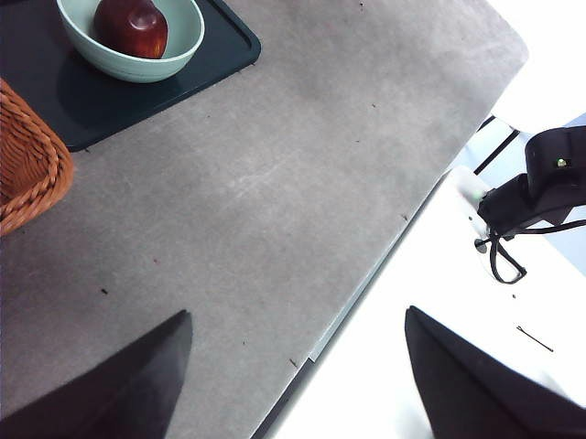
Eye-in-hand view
Input: Need depth of the point at (x=59, y=366) from the camera.
Output: 276 mm
Input: Need depth of the point at (x=262, y=144) from the camera.
Output: 434 mm
Input: Need depth of the point at (x=100, y=19) from the camera.
Output: 355 mm
Input: Need depth of the point at (x=223, y=202) from the camera.
Output: 384 mm
